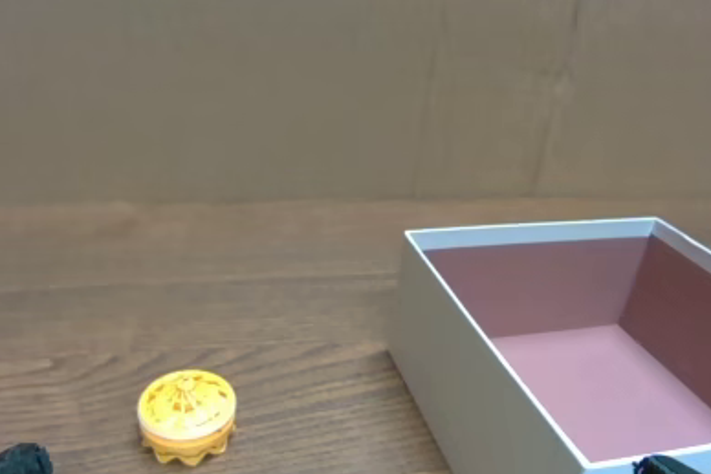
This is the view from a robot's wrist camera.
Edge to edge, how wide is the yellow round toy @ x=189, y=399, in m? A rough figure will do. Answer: roughly 0.05 m
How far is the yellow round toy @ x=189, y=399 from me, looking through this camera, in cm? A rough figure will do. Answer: Around 32 cm.
